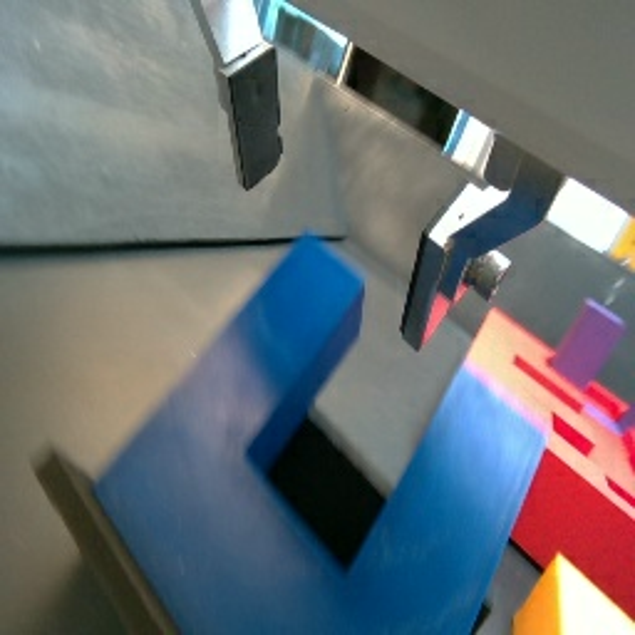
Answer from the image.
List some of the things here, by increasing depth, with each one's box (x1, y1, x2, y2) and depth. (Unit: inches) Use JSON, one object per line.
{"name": "blue U-shaped block", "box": [94, 236, 543, 635], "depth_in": 4.4}
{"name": "red shape sorter box", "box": [466, 310, 635, 618], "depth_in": 8.6}
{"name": "purple block", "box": [551, 300, 625, 389], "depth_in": 13.5}
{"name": "purple block", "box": [583, 404, 623, 434], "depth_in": 14.0}
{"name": "yellow block", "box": [610, 221, 635, 270], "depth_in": 19.3}

